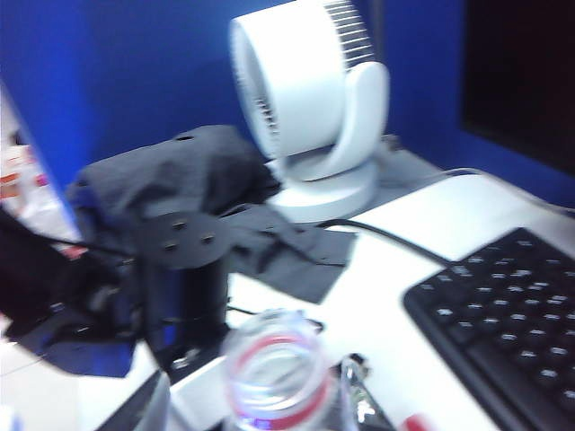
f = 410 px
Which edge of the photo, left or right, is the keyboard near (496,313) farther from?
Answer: left
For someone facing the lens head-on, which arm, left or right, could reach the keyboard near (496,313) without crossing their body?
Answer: left
